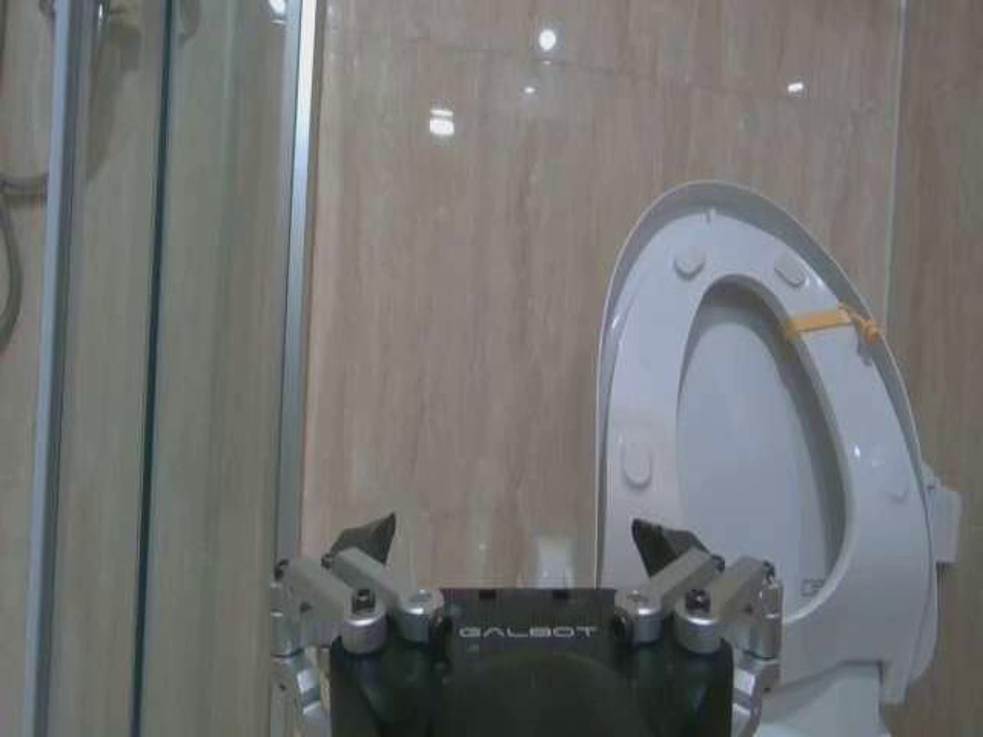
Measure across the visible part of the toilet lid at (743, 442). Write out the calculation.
Actual span ≈ 35.7 cm
Edge pixels: (596, 442), (917, 442)
Span in pixels = 917 − 596 = 321 px
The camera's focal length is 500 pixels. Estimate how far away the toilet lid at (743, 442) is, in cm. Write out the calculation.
Distance = focal length × actual span ÷ span in pixels = 500 × 35.7 ÷ 321 = 55.6 cm
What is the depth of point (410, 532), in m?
0.789
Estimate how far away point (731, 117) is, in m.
0.906
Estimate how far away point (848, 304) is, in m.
0.610
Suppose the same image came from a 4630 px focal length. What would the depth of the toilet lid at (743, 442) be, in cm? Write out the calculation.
Distance = focal length × actual span ÷ span in pixels = 4630 × 35.7 ÷ 321 = 514.9 cm
